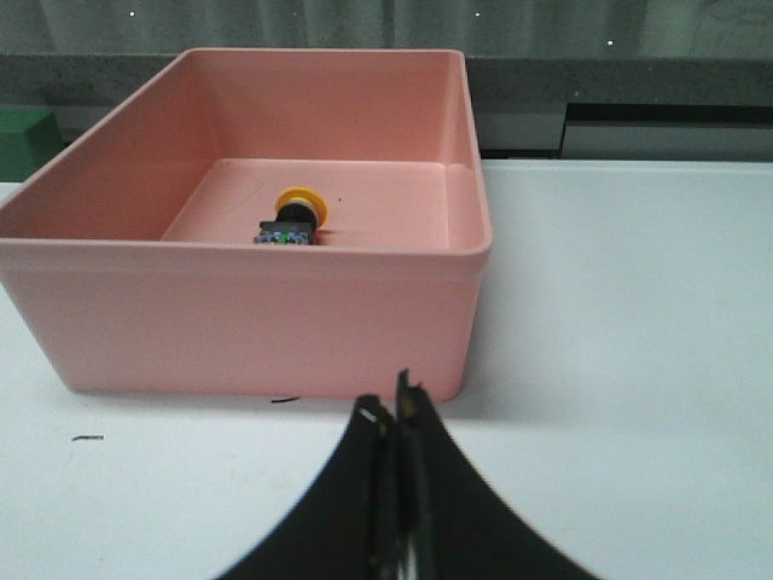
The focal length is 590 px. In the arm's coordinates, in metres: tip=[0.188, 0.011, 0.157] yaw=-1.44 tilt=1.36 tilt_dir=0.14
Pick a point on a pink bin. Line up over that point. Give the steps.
Pink bin: pixel (138, 278)
Spot straight below the gripper: below the picture
Gap right in the picture ≈ -0.117 m
Gap up in the picture ≈ 0.146 m
Picture right, in the arm's axes = (cos(yaw), sin(yaw)) = (cos(-1.44), sin(-1.44)) = (0.130, -0.991)
Picture up, in the arm's axes = (-sin(yaw), cos(yaw)) = (0.991, 0.130)
Move = gap right × picture right + gap up × picture up = -0.117 × (0.130, -0.991) + 0.146 × (0.991, 0.130) = (0.129, 0.135) m
Target = tip + move = (0.188, 0.011) + (0.129, 0.135) = (0.317, 0.146) m
Length of the move = √(0.129² + 0.135²) = 0.187 m
Lined up before the move (within 0.02 m)? 0.187 ≥ 0.02, so no
